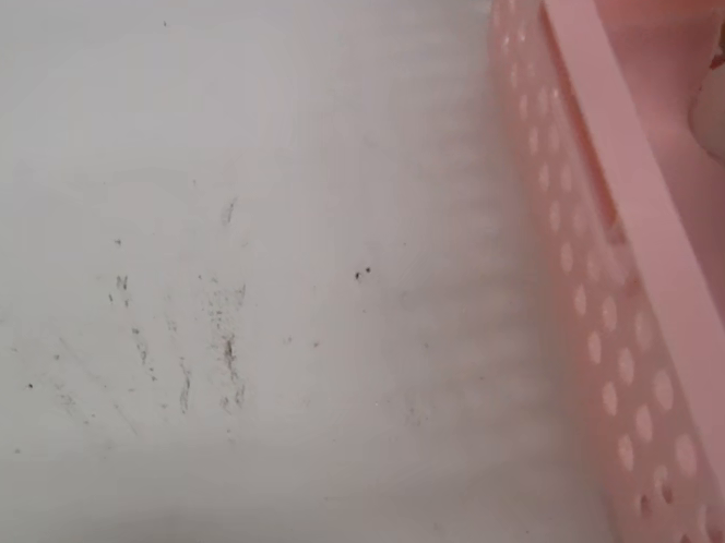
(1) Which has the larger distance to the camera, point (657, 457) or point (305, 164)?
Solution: Point (305, 164).
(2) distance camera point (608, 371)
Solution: 20.8 cm.
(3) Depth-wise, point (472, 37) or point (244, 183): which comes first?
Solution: Point (244, 183).
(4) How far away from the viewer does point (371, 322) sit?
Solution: 24.8 cm.
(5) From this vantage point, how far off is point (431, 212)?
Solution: 27.6 cm.
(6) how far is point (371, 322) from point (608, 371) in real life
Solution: 7.4 cm.
